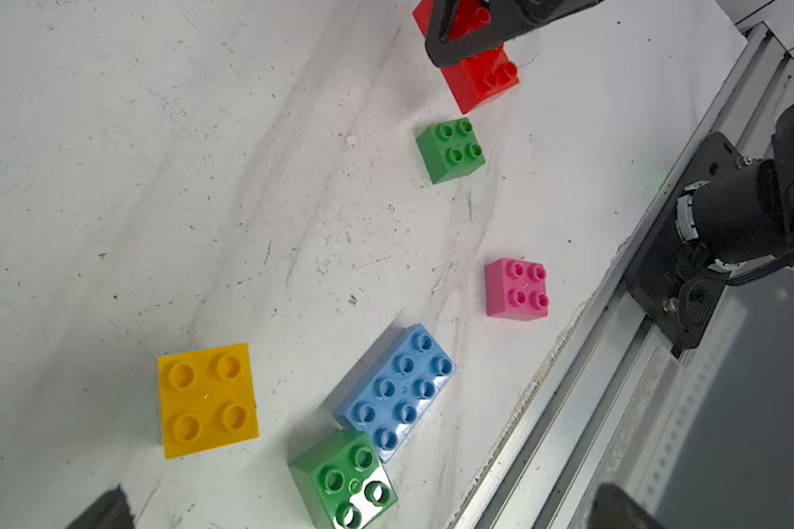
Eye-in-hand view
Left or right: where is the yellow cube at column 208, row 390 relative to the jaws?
left
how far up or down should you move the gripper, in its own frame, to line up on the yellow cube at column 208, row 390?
3.8 centimeters down
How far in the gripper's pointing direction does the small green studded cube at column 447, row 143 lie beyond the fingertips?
24.1 centimeters
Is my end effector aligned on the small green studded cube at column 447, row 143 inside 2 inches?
no
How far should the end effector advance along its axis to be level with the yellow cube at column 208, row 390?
6.8 centimeters
